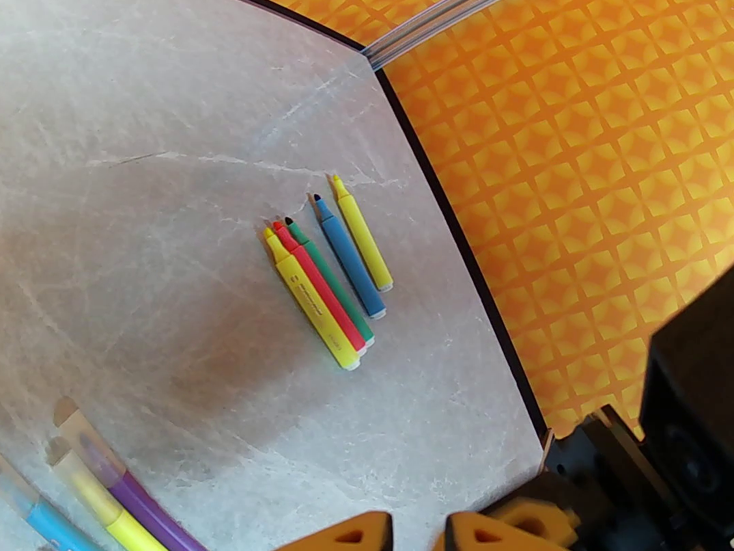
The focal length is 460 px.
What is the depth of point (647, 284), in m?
0.644
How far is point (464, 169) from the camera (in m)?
0.728
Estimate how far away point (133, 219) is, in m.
0.230
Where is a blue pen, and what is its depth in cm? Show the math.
Location: (343, 247)
Edge pixels: (315, 194), (380, 317)
Span in the image = sqrt((380 - 315)^2 + (317 - 194)^2) = 139 px
Real span ≈ 12.3 cm
Distance from the camera = focal length * real span / span in the image = 460 * 12.3 / 139 = 40.7 cm
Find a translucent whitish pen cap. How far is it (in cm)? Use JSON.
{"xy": [76, 429], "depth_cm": 16.1}
